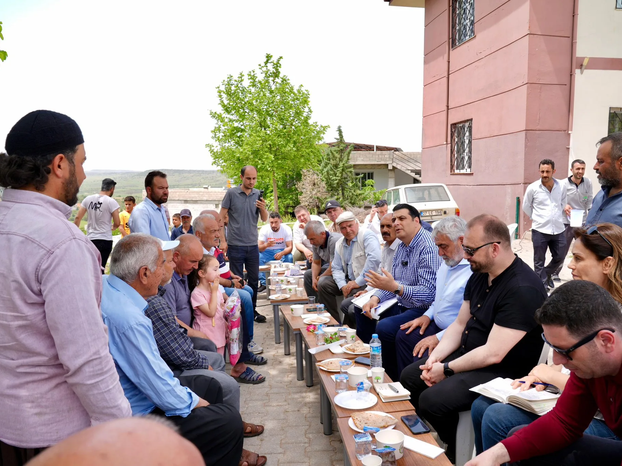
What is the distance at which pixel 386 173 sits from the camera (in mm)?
32183

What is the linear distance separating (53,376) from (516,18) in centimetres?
1214

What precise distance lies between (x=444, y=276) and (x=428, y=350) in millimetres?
676

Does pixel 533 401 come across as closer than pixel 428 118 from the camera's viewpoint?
Yes

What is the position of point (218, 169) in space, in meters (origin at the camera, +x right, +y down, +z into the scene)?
(-4.77, -3.27, 21.79)

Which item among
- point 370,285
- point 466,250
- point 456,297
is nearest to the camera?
point 466,250

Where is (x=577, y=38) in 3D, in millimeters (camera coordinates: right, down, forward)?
(6260, -4580, 10145)

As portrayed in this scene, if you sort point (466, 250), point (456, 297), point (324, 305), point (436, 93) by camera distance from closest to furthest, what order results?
point (466, 250) < point (456, 297) < point (324, 305) < point (436, 93)

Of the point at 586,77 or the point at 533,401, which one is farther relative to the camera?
the point at 586,77

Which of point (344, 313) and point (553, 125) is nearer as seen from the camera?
point (344, 313)

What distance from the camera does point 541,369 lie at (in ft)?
7.88

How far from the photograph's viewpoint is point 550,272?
673 centimetres

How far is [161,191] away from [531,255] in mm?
7977

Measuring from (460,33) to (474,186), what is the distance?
4707mm

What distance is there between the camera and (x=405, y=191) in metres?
11.6

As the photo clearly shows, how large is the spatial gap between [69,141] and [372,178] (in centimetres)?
3148

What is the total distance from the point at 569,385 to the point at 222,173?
2151 cm

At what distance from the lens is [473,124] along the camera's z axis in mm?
12434

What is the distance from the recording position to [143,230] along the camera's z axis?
15.0 feet

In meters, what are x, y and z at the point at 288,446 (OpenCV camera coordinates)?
(-0.18, 1.65, 3.26)

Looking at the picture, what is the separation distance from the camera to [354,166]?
30447 millimetres

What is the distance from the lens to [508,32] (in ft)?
35.3

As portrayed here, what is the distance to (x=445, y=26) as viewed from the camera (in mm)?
13312
